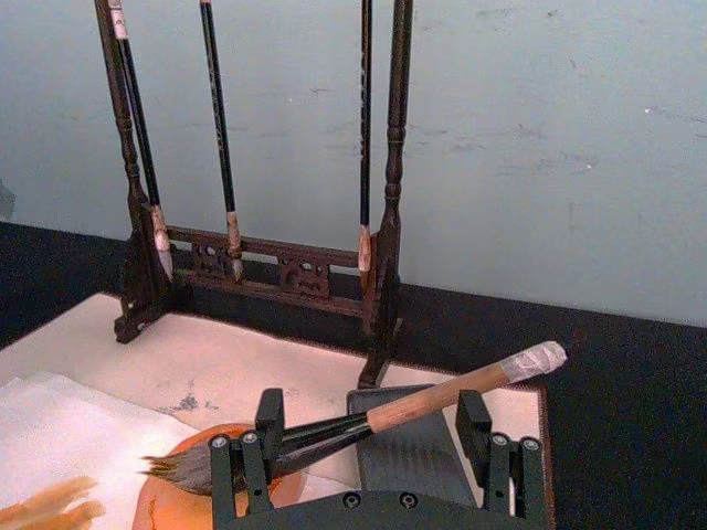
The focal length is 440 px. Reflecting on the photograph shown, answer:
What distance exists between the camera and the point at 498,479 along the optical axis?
0.126m

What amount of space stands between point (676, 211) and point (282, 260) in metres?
0.371

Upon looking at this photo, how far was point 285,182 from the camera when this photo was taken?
53.9 centimetres

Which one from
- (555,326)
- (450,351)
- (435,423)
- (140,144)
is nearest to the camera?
(435,423)

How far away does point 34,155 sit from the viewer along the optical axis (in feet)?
2.203

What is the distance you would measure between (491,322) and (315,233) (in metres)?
0.239

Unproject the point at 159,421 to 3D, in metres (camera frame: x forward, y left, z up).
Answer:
(0.333, 0.147, -0.120)

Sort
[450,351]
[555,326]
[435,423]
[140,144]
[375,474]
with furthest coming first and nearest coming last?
[555,326]
[450,351]
[140,144]
[435,423]
[375,474]

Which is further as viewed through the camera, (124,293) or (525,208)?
(525,208)

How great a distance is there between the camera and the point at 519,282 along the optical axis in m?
0.489

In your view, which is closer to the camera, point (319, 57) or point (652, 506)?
point (652, 506)

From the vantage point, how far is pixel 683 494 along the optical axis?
27.5cm

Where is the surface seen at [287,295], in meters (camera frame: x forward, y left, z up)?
(0.391, 0.057, -0.027)

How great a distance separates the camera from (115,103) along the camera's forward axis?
0.374m

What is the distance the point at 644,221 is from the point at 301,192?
0.369 meters

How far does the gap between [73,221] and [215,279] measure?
0.444 meters

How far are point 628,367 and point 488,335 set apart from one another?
4.79 inches

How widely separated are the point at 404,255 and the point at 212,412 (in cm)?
28.2

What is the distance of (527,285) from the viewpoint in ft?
1.601

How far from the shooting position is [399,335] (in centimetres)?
43.6

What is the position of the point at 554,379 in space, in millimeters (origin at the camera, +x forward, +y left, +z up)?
(373, -175, -98)

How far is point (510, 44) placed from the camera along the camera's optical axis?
394 mm

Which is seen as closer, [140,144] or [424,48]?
[140,144]
